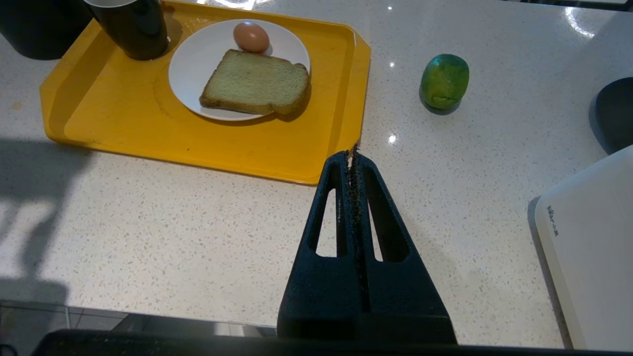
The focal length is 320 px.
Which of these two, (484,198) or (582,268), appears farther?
(484,198)

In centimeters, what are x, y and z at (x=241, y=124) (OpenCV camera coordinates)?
(-10.4, -7.5, 43.5)

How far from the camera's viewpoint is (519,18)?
0.570m

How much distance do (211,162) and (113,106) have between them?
175mm

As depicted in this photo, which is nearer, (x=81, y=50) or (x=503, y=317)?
(x=503, y=317)

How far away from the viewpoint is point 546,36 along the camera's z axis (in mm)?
551

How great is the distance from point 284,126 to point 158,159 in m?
0.169

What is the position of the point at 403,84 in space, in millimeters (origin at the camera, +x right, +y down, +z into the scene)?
(132, -145, 480)

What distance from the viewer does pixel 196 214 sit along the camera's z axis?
1.229 feet

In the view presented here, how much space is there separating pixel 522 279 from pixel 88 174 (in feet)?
1.758

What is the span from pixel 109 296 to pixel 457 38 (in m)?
0.621

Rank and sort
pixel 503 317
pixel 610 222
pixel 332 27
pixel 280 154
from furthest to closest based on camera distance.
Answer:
pixel 332 27, pixel 280 154, pixel 503 317, pixel 610 222

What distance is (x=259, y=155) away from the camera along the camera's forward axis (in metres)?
0.415

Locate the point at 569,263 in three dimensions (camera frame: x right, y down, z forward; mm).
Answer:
(255, 84, 315)

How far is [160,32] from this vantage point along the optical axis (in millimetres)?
464

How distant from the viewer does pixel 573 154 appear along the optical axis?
440 mm

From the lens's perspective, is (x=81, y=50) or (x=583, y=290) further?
(x=81, y=50)

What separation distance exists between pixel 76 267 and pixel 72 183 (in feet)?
0.354

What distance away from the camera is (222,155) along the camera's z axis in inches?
16.21

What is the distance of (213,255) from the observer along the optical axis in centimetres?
35.4

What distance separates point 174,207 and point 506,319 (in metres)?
0.394

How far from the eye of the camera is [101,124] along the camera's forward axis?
42.5 cm

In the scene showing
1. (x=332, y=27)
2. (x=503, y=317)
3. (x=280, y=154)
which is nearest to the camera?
(x=503, y=317)
